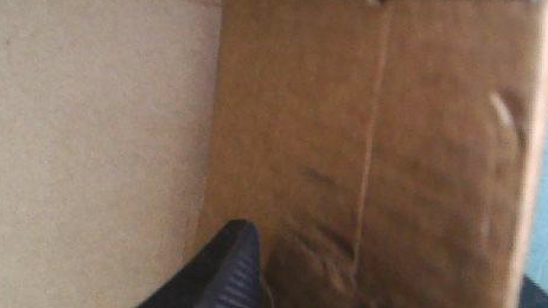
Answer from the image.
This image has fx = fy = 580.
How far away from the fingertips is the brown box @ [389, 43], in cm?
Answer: 5.1 cm
